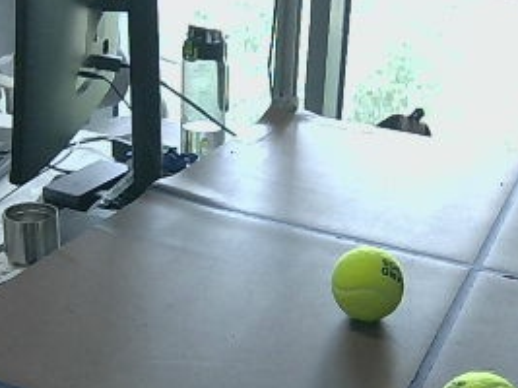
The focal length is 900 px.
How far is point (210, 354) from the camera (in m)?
0.763
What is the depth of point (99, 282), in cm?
86.9
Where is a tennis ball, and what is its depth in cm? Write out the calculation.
Position in the image: (367, 278)
Opposite edges: (367, 247), (367, 321)
Size in the image = 321 - 247 = 74 px
Physical size ≈ 6.6 cm
Distance = focal length × physical size / size in the image = 900 × 6.6 / 74 = 80.3 cm
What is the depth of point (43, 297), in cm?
83.4
